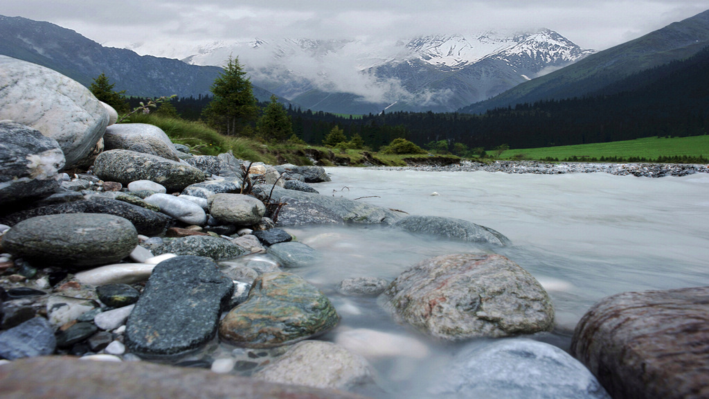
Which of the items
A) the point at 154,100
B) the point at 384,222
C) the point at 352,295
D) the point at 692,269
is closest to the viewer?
the point at 352,295

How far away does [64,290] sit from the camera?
216 centimetres

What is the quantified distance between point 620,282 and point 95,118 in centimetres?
638

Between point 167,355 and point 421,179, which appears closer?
point 167,355

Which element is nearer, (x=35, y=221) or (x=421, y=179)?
(x=35, y=221)

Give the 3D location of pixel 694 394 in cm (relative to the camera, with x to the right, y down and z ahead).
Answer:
(126, 72, 126)

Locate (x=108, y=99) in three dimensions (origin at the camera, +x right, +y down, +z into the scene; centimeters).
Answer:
(-2031, -825, 2817)

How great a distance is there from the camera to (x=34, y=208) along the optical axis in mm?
2977

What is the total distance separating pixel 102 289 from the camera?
2.20 m

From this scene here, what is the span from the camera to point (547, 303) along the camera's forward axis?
2.42 meters

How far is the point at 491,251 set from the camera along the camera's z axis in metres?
4.30

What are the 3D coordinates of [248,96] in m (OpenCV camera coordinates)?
(-9.78, -9.52, 31.62)

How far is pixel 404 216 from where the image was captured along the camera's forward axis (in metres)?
6.25

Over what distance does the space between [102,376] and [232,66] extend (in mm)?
35189

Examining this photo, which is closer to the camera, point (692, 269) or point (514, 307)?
point (514, 307)

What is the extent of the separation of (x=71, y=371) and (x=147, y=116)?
468 inches

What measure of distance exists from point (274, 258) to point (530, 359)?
2594 mm

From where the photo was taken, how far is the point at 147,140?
625 centimetres

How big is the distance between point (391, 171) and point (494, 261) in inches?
825

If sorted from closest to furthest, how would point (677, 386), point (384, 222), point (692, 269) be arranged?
point (677, 386) → point (692, 269) → point (384, 222)

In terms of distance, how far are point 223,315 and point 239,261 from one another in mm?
1127

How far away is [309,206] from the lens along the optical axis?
5.69m

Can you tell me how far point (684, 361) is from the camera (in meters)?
1.38
